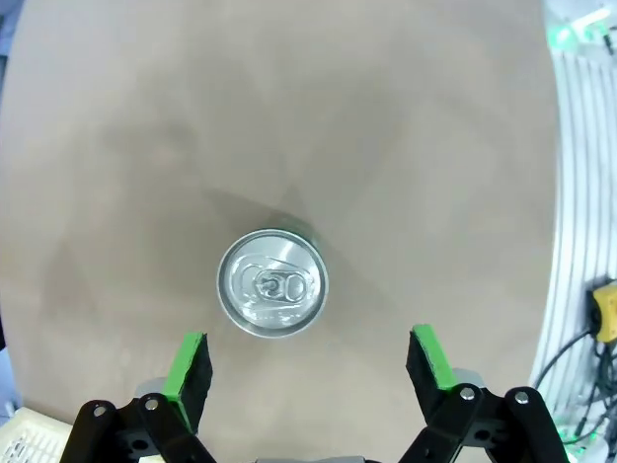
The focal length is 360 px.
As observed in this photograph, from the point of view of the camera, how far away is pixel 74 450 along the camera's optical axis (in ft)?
0.215

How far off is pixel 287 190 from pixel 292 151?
0.032 metres

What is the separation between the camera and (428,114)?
0.928 feet

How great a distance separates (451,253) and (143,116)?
295 mm

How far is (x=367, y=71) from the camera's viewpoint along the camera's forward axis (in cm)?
28.0

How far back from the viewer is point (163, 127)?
284 mm

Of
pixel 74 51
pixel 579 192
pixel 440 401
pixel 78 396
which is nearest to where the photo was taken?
pixel 440 401

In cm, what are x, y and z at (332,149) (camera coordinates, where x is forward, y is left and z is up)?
(28.6, -1.9, 6.7)

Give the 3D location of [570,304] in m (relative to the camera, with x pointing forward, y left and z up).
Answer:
(0.439, -0.402, -0.110)

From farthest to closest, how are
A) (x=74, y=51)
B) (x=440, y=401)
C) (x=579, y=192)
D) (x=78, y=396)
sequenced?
(x=579, y=192), (x=78, y=396), (x=74, y=51), (x=440, y=401)

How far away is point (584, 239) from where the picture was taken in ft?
1.417

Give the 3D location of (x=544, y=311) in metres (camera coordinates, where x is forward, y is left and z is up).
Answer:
(0.298, -0.236, -0.079)

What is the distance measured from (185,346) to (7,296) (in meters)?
0.344

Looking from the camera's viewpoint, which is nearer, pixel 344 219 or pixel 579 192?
pixel 344 219

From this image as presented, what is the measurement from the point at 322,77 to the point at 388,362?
254 mm

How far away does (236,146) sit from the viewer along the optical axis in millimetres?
285

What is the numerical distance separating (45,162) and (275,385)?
0.313m

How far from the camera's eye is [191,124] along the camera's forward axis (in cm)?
28.4

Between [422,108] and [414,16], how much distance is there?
0.091m

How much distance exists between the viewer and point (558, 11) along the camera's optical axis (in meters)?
0.373

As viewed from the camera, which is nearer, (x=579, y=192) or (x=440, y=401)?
(x=440, y=401)

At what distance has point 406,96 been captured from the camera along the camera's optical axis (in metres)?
0.282
